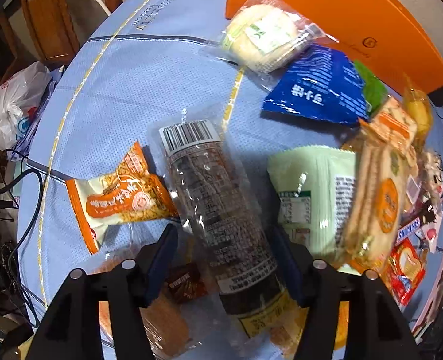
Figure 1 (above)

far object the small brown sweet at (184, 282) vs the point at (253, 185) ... The point at (253, 185).
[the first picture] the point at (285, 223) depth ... 4.8 inches.
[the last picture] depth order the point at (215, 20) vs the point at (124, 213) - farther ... The point at (215, 20).
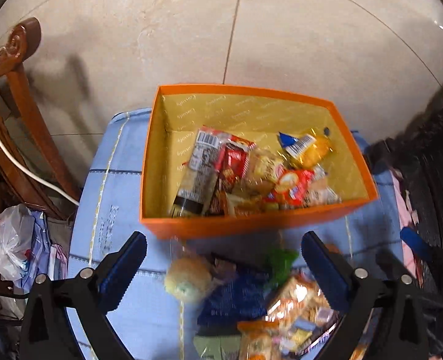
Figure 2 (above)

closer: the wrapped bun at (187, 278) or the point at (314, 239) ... The point at (314, 239).
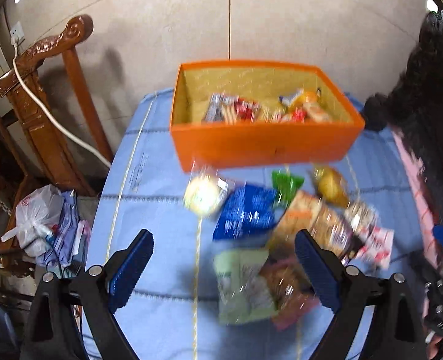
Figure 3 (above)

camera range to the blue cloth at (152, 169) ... 13.8 inches.
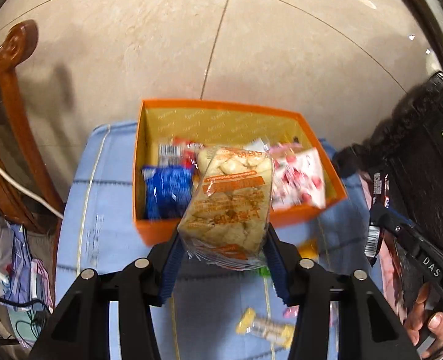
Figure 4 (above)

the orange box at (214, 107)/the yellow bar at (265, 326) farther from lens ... The orange box.
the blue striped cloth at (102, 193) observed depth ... 11.5 inches.
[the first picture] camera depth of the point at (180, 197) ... 4.3 inches.
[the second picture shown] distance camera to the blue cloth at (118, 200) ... 11.3 inches.
